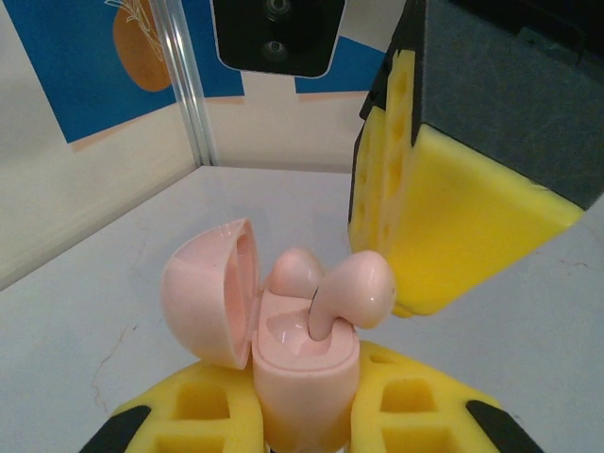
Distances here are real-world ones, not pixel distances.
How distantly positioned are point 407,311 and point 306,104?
0.64m

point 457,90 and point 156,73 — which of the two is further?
point 156,73

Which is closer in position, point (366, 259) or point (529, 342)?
point (366, 259)

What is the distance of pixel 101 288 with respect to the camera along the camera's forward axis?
43.9 cm

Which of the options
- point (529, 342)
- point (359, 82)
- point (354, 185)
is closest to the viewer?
point (354, 185)

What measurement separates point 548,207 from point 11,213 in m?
0.60

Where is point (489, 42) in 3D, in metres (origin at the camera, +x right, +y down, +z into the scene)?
(0.040, -0.039, 0.080)

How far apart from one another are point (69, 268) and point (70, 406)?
0.24 meters

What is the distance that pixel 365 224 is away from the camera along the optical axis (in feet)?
0.35

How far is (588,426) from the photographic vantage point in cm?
24.0

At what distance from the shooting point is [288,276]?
3.40 inches

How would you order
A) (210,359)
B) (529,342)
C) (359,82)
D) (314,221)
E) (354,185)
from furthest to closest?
(359,82) → (314,221) → (529,342) → (354,185) → (210,359)

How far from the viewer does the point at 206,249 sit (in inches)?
2.84

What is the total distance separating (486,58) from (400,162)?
2.8cm

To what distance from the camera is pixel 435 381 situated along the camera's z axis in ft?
0.23

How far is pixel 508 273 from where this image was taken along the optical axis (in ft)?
1.23

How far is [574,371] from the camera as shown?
10.77 inches

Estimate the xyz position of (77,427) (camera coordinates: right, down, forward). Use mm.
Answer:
(-174, 156, 284)

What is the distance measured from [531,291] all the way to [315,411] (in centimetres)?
35.9

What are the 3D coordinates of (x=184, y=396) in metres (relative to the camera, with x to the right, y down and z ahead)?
(-0.022, 0.032, 0.069)

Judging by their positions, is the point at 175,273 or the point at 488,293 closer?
the point at 175,273

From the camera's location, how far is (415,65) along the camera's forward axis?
82 millimetres

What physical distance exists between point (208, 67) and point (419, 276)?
0.75 m
